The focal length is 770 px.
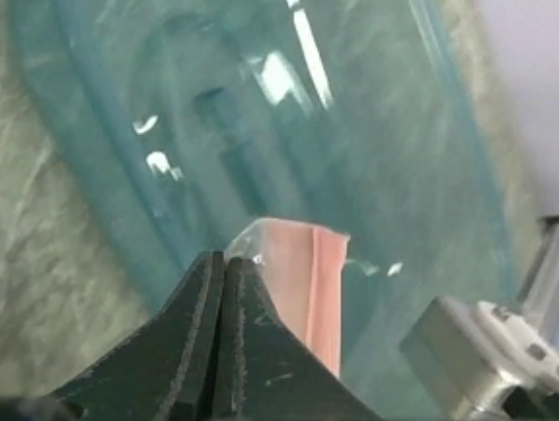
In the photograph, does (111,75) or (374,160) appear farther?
(374,160)

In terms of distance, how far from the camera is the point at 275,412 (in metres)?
0.078

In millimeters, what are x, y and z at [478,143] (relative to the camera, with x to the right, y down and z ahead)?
(172, -59, 664)

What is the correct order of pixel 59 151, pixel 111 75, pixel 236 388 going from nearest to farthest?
pixel 236 388
pixel 59 151
pixel 111 75

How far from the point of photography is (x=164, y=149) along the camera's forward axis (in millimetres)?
365

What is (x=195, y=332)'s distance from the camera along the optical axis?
10.2cm

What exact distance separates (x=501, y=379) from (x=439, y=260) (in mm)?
375

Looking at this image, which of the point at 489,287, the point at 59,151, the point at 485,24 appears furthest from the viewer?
the point at 485,24

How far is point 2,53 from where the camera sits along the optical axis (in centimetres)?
29.8

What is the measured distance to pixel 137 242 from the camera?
0.346m

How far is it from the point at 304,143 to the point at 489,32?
14.84 inches

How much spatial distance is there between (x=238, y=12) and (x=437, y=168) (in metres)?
0.244

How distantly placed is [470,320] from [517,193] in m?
0.522

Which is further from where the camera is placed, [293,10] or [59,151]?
[293,10]

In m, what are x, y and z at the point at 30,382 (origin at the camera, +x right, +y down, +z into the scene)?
(-0.098, 0.067, 0.297)

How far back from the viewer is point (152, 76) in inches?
14.26

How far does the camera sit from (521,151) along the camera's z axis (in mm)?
752

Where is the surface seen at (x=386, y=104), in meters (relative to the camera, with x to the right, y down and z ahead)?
(0.076, -0.076, 0.541)

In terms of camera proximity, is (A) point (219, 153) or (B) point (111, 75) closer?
(B) point (111, 75)

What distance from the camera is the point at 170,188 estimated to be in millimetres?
366

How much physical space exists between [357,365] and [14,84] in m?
0.282

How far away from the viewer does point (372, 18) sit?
0.536 m

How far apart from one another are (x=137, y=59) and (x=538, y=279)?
526 mm
